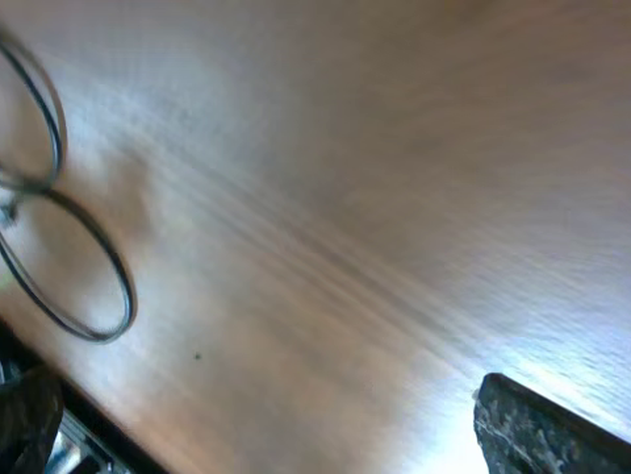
Prompt: I need to know: is pixel column 379, row 74 over 20 inches from the camera? Write 1 for yes and 0 for no.
Response: 0

Prompt: Which is farther from the spot the photo was taken from, pixel column 150, row 394 or pixel column 402, row 70?
Response: Pixel column 150, row 394

Prompt: Find the distance between pixel column 400, row 387 and the camera.
Response: 9.1 inches

Prompt: Does pixel column 142, row 354 or pixel column 425, row 453 sit farther from the camera?
Response: Pixel column 142, row 354

Prompt: Quick one: depth of pixel column 267, row 267?
Response: 9.5 inches

